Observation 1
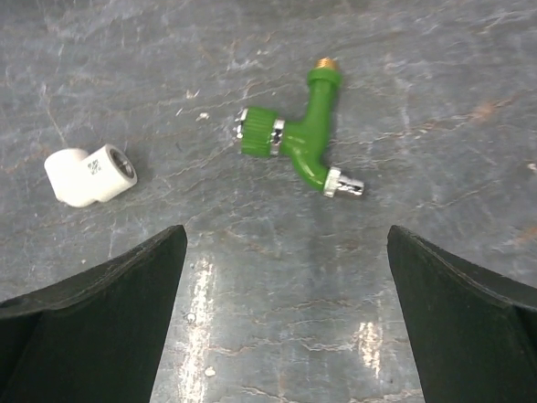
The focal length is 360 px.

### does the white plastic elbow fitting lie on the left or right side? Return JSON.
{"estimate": "left"}

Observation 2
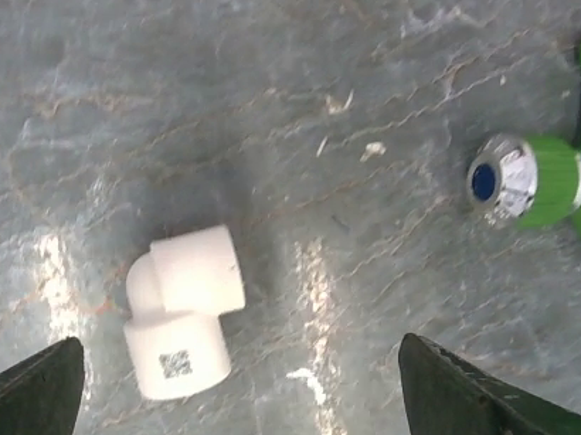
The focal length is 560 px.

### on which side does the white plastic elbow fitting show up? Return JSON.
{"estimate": "left"}

